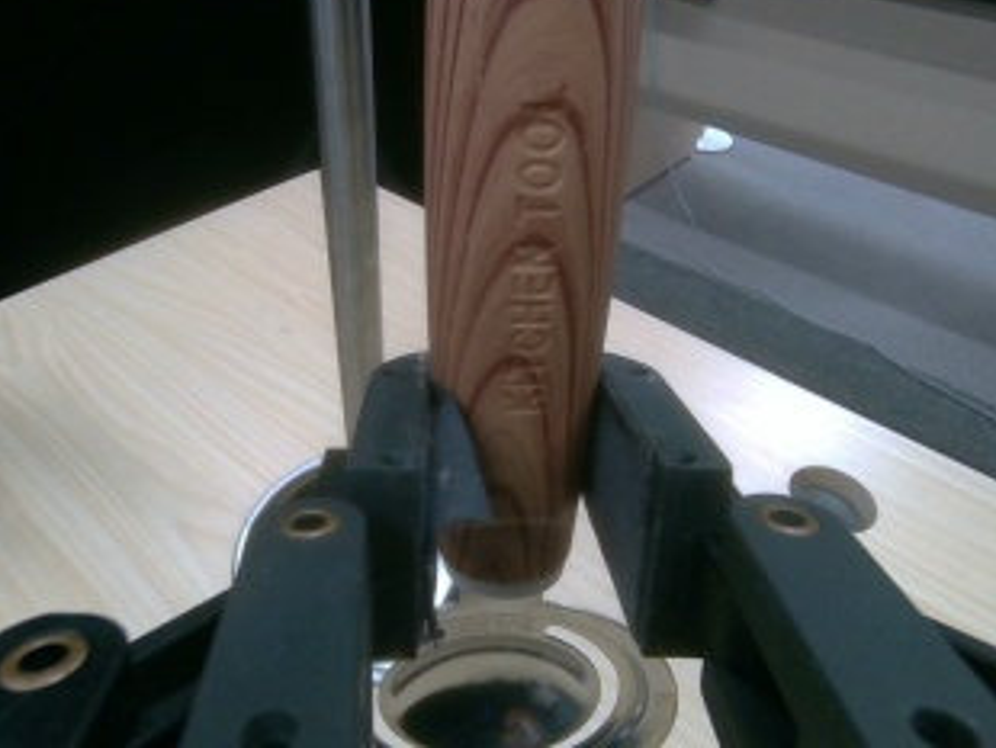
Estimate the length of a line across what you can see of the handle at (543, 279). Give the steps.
Physical size ≈ 2.3 cm
Edges: (428, 279), (608, 279)
Apparent size = 608 − 428 = 180 px
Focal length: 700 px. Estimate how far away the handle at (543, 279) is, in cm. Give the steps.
Depth = focal length × physical size / apparent size = 700 × 2.3 / 180 = 8.9 cm
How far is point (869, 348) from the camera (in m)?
1.658
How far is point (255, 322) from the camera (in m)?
0.527
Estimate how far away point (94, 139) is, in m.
1.153
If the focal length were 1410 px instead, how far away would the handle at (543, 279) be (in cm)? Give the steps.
Depth = focal length × physical size / apparent size = 1410 × 2.3 / 180 = 18.0 cm
